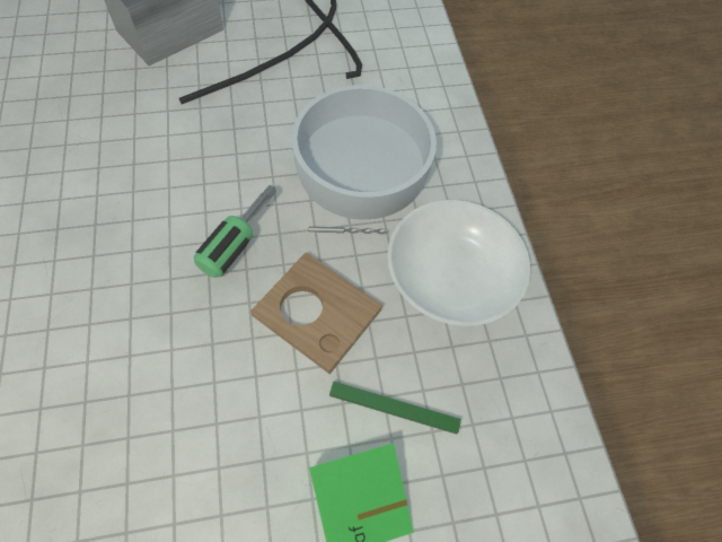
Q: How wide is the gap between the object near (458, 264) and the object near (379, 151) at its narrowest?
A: 15 millimetres
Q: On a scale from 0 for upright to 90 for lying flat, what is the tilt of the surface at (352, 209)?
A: 5°
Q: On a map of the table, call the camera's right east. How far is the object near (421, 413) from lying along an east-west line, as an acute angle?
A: 16°
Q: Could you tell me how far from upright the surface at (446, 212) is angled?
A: 38°
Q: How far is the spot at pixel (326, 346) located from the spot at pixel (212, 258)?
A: 109 millimetres
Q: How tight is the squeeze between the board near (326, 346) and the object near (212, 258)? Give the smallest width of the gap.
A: 36 millimetres
